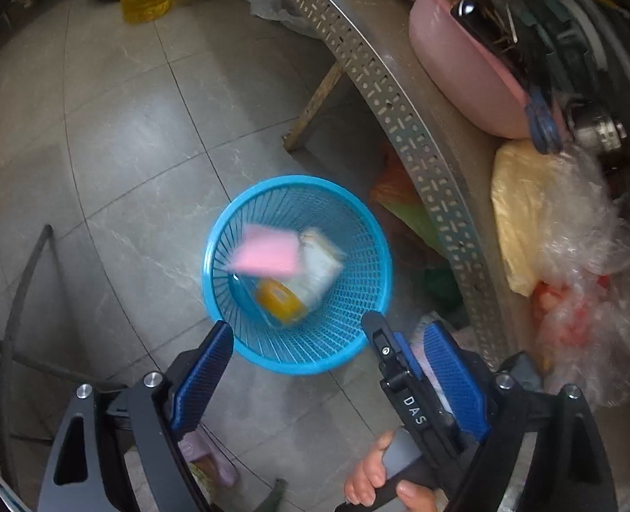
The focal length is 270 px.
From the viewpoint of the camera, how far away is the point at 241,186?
0.507 m

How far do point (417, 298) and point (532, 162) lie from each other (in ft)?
1.521

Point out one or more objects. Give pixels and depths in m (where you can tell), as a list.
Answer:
- round blue plastic wastebasket (369,232): 0.372 m
- pink scouring sponge (266,256)

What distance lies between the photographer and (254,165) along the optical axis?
0.518 meters

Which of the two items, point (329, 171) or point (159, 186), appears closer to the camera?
point (159, 186)

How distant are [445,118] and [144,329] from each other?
0.563 m

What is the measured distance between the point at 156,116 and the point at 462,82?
0.554 metres

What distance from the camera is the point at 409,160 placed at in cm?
25.8

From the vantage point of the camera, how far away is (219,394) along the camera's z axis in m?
0.457

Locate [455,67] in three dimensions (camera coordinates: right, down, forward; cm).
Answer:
(13.3, -18.1, 18.7)

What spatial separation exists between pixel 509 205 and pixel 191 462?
0.621 metres

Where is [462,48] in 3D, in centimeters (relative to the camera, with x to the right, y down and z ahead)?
(12.9, -18.7, 16.2)

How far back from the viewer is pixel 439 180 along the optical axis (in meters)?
0.239

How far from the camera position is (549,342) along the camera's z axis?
0.744ft

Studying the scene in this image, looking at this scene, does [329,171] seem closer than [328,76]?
No

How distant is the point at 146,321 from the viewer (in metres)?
0.422

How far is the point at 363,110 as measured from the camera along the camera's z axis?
0.620 meters
